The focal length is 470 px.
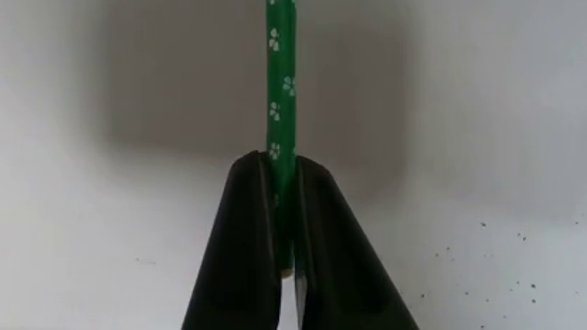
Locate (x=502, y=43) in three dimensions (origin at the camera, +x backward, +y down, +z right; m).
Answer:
(-0.139, -0.034, 0.059)

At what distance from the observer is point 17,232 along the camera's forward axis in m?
0.166

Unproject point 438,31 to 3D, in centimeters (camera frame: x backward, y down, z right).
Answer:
(-13.9, -3.8, 4.1)

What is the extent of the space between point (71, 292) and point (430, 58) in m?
0.155

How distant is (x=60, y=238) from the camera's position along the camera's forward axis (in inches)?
6.56

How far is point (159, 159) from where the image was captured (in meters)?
0.156

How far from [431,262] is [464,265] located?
0.42 inches

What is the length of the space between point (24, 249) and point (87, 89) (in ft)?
0.232

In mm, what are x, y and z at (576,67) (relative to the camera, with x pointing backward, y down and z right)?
(-140, -27, 79)

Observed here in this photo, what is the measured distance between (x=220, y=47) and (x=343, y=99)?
41mm

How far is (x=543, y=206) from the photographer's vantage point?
15.4cm

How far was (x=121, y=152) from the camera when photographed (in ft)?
0.510

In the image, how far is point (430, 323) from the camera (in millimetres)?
170

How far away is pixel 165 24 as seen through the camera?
141mm

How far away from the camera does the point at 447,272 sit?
0.537 ft

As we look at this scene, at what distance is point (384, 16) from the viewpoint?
13.8cm

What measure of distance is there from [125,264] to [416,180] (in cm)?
10.9

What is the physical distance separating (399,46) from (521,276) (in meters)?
0.089
